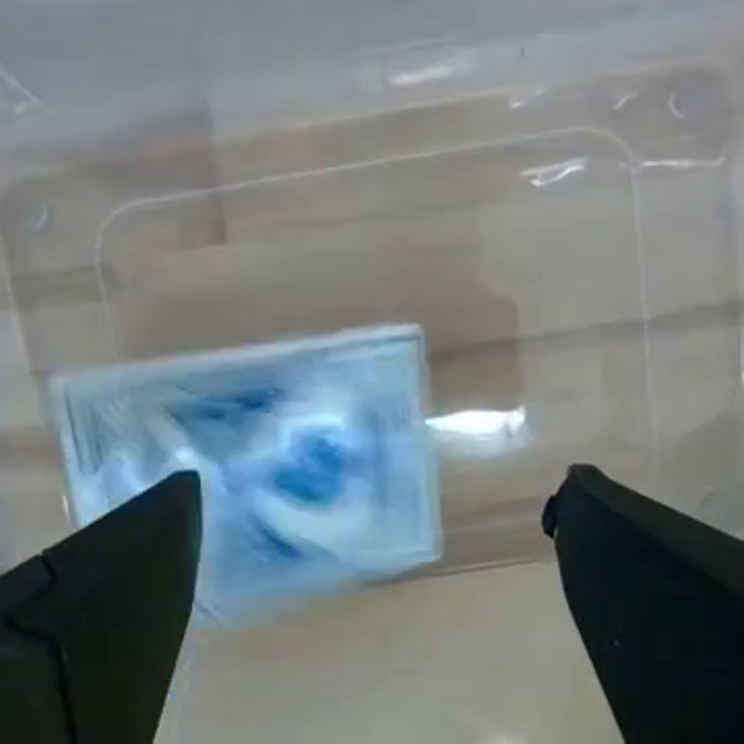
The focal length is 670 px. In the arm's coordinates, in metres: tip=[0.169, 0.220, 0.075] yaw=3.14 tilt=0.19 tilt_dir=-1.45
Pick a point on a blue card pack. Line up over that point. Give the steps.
Blue card pack: pixel (288, 416)
Where the gripper would land: (359, 413)
Offset right in the picture ≈ -0.019 m
Offset up in the picture ≈ -0.001 m
Picture right, in the arm's axes = (cos(yaw), sin(yaw)) = (cos(3.14), sin(3.14)) = (-1.000, 0.002)
Picture up, in the arm's axes = (-sin(yaw), cos(yaw)) = (-0.002, -1.000)
Move = offset right · picture right + offset up · picture up = -0.019 · (-1.000, 0.002) + (-0.001) · (-0.002, -1.000) = (0.019, 0.001) m
Goal = tip + move = (0.169, 0.220) + (0.019, 0.001) = (0.188, 0.221) m
Length of the move = √(0.019² + 0.001²) = 0.019 m
Lined up before moving (within 0.02 m)? 0.019 < 0.02, so yes
